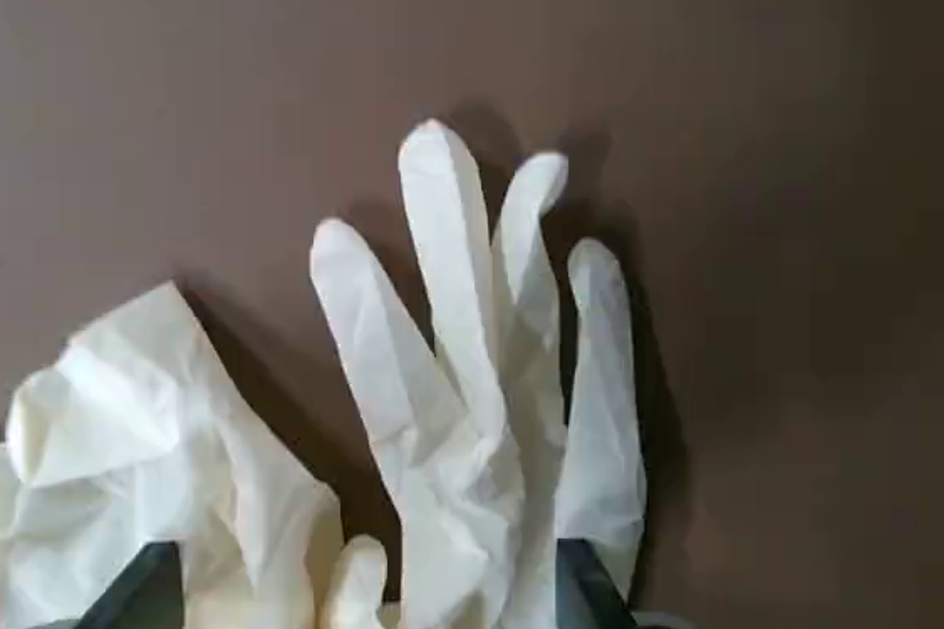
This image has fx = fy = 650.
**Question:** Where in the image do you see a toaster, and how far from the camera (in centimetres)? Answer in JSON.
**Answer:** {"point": null, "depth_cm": null}

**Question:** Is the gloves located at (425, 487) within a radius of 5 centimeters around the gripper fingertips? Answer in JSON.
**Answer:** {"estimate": true}

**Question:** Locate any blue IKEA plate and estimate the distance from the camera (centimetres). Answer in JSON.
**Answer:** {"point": null, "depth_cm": null}

